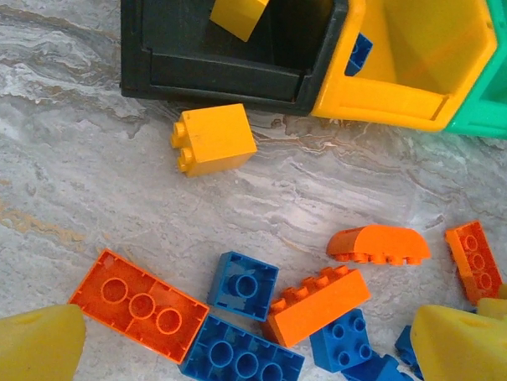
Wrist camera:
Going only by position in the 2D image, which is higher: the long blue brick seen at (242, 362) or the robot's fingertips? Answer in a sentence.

In the 2D image, the robot's fingertips appear higher than the long blue brick seen at (242, 362).

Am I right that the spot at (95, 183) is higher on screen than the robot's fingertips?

Yes.

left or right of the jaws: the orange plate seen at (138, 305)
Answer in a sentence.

To reach the orange plate seen at (138, 305), the hand has to go left.

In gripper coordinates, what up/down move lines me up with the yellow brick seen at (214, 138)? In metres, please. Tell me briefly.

It's 0.022 metres up in the gripper's frame.

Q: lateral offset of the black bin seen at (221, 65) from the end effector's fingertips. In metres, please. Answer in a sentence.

The lateral shift required before the jaws line up with the black bin seen at (221, 65) is 0.015 metres left.

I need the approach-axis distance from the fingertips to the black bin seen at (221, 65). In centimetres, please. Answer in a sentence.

Counting only the direction the gripper points, the black bin seen at (221, 65) is ahead of the jaw tips by 13.4 centimetres.

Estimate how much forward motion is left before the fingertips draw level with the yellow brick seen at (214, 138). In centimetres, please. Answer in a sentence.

Depth-wise, along the approach, the yellow brick seen at (214, 138) lies in front of the fingers by 11.8 centimetres.

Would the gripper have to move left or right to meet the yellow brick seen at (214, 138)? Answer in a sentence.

Measured against the claw, the yellow brick seen at (214, 138) lies left.

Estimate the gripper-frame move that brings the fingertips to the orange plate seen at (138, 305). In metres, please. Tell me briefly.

It's 0.056 metres left, 0.051 metres down and 0.061 metres forward.

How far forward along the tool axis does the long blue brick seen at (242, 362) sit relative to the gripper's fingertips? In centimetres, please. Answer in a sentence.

For the fingertips to be even with the long blue brick seen at (242, 362), the arm must advance 5.8 centimetres.

